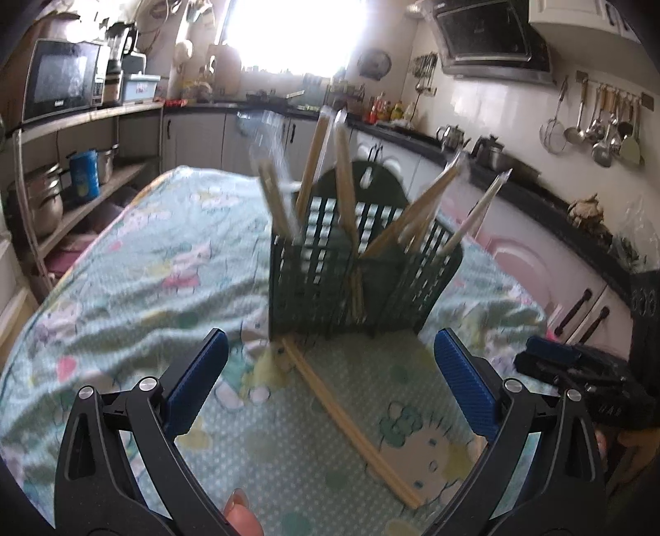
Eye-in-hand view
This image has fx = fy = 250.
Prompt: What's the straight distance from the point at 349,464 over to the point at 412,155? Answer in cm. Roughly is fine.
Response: Estimated: 103 centimeters.

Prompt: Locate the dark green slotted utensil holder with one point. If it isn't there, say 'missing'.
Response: 351,285

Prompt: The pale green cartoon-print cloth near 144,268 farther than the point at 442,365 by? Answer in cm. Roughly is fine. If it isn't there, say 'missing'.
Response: 16 centimeters behind.

